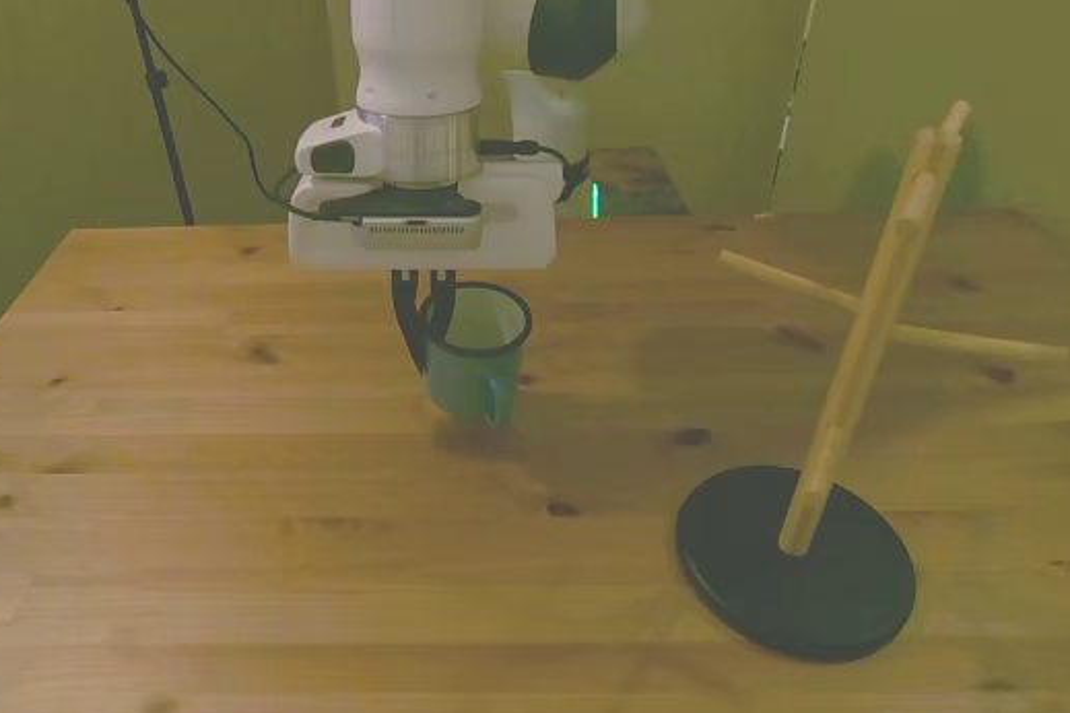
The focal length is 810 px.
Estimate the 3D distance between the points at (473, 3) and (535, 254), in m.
0.185
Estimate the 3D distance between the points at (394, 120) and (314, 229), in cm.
11.3
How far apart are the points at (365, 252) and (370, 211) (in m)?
0.032
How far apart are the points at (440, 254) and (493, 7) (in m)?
0.178
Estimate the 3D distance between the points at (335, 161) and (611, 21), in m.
0.211
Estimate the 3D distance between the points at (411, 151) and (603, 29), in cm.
15.7
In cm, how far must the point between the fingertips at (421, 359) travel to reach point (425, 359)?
1.4
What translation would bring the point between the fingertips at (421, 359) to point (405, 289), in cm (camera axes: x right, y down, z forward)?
-1.2, -5.8, -4.3
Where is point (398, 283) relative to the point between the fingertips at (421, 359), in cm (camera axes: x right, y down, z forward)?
-1.7, -6.3, -4.5
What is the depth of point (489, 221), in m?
0.585
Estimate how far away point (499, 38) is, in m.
0.567
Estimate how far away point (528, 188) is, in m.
0.572
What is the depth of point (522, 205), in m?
0.578
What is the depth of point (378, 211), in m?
0.588
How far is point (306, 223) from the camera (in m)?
0.591
